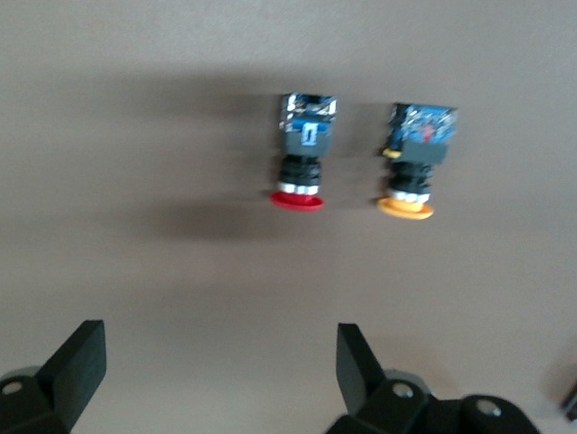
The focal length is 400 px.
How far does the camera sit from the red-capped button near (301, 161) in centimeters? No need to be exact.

~27 centimeters

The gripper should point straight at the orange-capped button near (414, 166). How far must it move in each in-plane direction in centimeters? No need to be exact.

right 13 centimeters, up 6 centimeters

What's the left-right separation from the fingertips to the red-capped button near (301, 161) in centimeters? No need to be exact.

right 5 centimeters

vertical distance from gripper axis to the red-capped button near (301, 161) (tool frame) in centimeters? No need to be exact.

up 7 centimeters

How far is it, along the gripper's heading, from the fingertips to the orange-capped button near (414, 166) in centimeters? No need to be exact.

~12 centimeters

